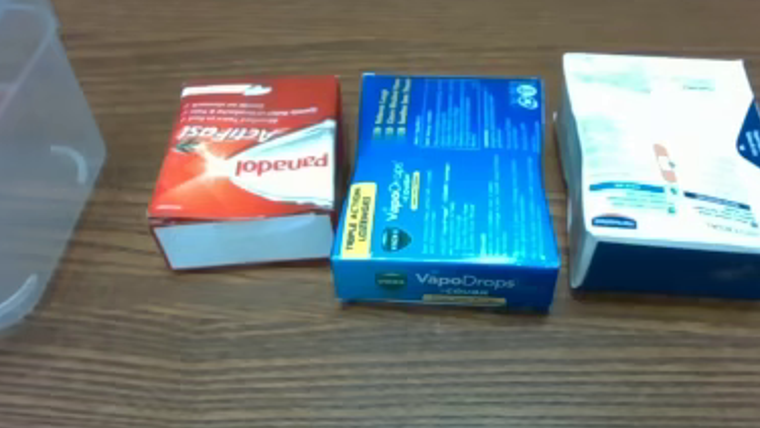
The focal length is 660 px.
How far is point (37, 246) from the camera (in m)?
0.25
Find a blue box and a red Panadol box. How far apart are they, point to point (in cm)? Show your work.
Blue box: pixel (446, 240), depth ≈ 23.7 cm
Red Panadol box: pixel (244, 199), depth ≈ 25.1 cm
Difference in the image plane ≈ 7.9 cm
Depth difference = 25.1 - 23.7 = 1.4 cm
Distance = sqrt(difference in the image plane^2 + depth difference^2) = sqrt(7.9^2 + 1.4^2) = 8.0 cm
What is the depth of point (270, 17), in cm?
38.3
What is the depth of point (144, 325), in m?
0.25
